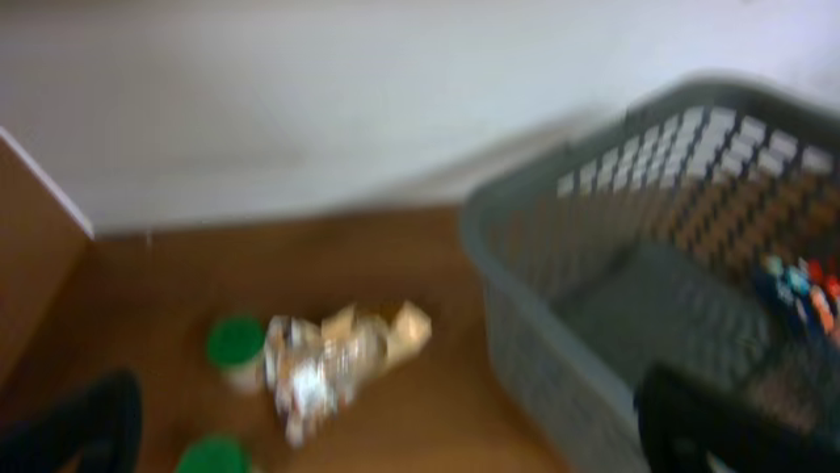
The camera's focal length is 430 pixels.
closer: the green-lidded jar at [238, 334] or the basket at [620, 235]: the green-lidded jar
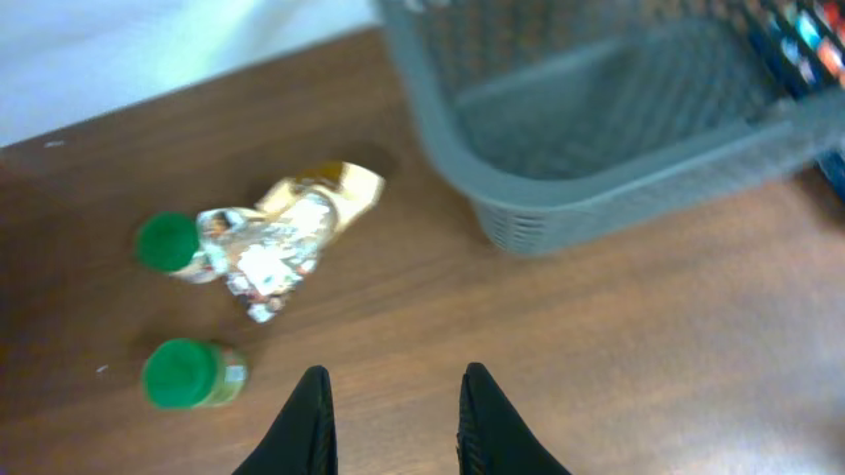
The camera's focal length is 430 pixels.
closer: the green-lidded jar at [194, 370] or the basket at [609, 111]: the green-lidded jar
